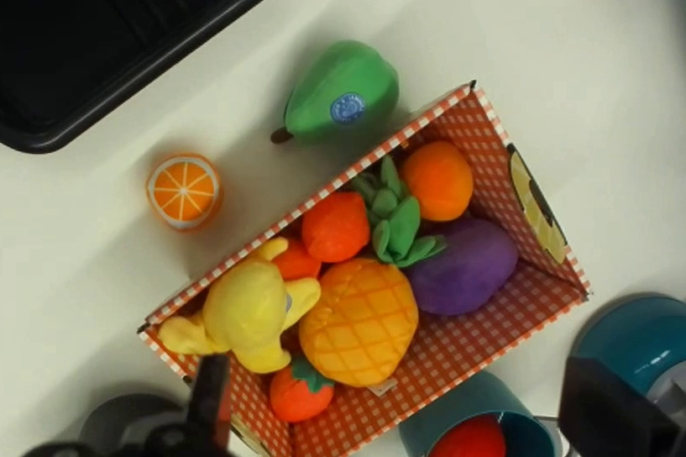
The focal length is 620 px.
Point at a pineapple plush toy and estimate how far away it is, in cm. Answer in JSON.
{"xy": [358, 323], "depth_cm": 43.6}
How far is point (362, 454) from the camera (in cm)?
59.7
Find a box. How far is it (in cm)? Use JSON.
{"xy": [515, 317], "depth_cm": 44.9}
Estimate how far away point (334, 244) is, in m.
0.433
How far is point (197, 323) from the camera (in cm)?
44.5
